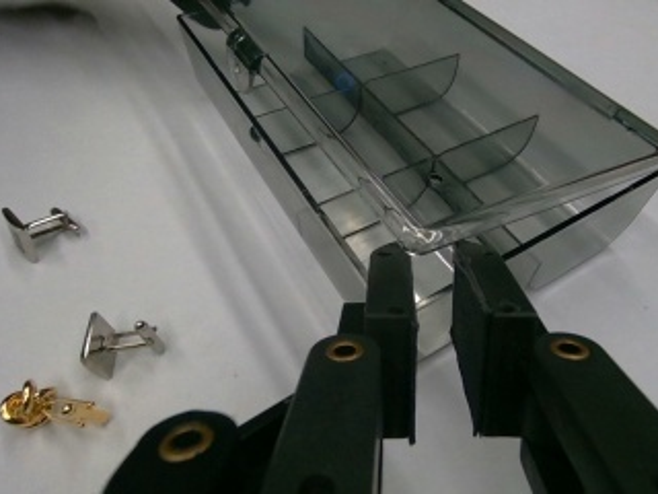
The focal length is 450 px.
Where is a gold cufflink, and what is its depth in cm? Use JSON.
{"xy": [33, 406], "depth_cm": 12.9}
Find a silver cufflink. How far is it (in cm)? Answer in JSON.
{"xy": [105, 342], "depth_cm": 14.9}
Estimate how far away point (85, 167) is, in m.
0.200
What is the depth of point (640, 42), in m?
0.309
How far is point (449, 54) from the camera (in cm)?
23.6
